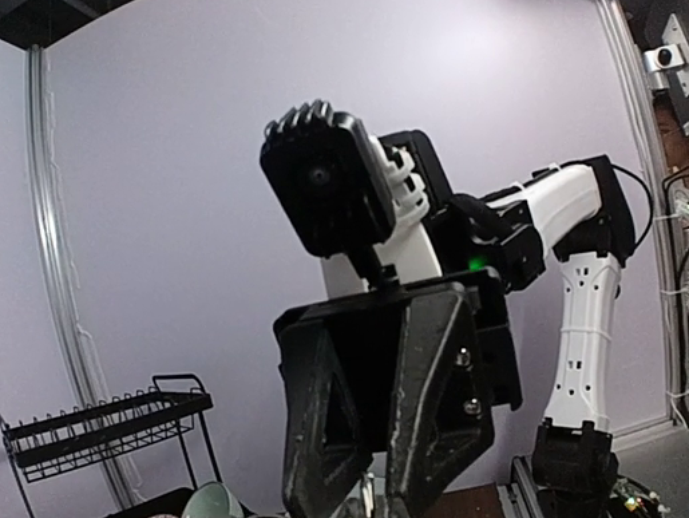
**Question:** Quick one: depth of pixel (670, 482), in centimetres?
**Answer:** 42.1

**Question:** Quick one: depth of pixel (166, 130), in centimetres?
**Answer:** 70.2

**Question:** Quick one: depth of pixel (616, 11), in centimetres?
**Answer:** 54.7

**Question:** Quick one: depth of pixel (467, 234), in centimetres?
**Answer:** 26.9

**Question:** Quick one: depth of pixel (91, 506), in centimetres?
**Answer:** 65.1

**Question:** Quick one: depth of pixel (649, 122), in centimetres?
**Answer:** 54.7

